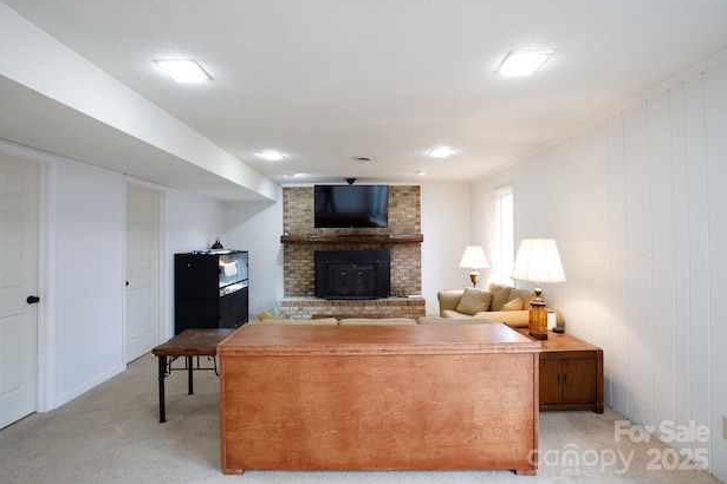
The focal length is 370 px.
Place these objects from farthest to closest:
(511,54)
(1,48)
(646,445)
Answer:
(646,445) > (511,54) > (1,48)

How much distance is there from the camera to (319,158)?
4458 millimetres

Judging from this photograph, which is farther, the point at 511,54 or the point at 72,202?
the point at 72,202

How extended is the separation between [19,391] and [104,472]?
128 centimetres

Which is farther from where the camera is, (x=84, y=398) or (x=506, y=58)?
(x=84, y=398)

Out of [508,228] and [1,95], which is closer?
[1,95]

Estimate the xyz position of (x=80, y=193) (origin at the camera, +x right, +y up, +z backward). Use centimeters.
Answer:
(-257, 45, -333)

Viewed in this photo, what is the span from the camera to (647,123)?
2569 mm

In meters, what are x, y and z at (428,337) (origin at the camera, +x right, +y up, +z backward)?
(0.38, -0.56, -2.21)

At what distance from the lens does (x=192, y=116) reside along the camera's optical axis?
291cm

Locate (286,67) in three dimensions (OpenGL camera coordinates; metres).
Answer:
(-0.44, 1.00, -2.12)

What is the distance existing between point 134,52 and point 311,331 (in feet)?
6.05

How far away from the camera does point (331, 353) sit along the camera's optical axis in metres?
2.08

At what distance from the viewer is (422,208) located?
21.6 ft

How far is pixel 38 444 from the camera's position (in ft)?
8.08

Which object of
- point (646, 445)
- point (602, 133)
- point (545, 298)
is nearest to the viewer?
point (646, 445)

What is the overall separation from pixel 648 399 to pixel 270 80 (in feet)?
10.8

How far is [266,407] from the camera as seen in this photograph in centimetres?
208

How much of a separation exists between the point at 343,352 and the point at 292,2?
5.62 ft

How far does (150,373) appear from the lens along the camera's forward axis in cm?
382

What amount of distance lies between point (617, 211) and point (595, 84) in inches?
39.6

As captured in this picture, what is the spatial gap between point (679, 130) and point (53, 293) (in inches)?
185

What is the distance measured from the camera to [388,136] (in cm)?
354
